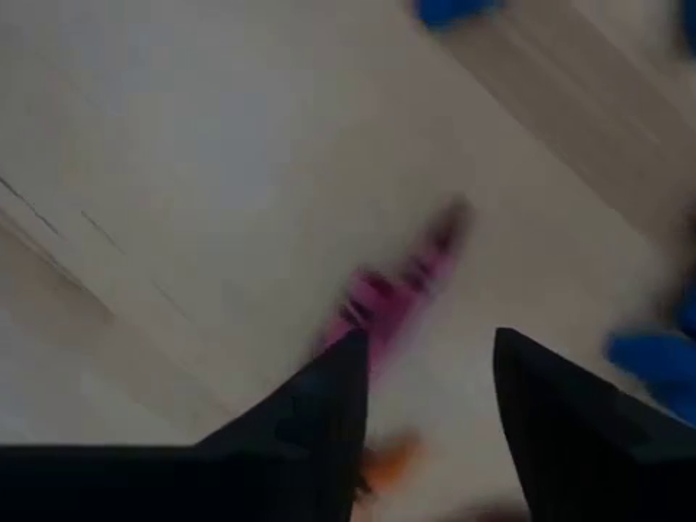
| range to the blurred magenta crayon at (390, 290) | 126 mm |
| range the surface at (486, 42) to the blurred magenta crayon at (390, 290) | 66 mm |
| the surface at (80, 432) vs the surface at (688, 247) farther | The surface at (80, 432) |
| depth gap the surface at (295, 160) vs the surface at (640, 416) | 61 mm |
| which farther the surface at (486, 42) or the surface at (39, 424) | The surface at (39, 424) |
